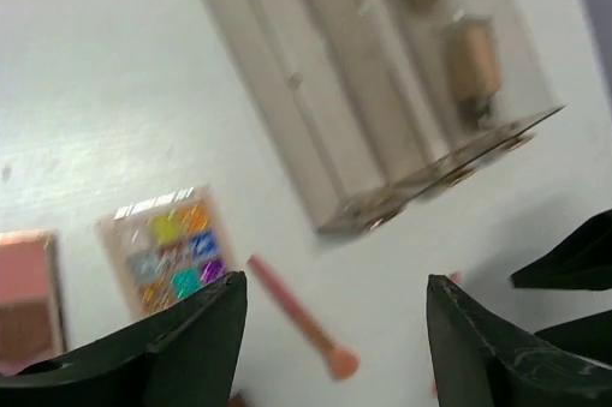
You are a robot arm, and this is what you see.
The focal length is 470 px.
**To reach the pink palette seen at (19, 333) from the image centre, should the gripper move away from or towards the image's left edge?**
towards

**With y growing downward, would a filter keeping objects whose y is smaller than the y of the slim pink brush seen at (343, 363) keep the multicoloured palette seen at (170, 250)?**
yes

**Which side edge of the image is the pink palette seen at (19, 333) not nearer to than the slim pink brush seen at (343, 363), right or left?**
right

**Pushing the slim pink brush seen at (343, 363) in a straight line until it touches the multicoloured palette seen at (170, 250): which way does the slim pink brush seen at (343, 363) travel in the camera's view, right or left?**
left

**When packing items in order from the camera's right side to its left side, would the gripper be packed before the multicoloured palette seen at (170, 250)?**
yes

